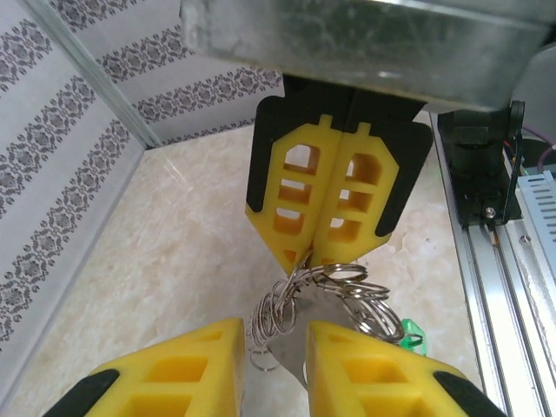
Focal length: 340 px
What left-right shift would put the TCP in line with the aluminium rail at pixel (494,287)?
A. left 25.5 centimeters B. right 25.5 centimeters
B
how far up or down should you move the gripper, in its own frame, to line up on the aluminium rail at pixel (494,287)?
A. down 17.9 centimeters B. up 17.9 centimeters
A
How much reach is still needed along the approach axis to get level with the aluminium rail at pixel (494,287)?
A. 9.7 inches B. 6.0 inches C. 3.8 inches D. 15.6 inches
A
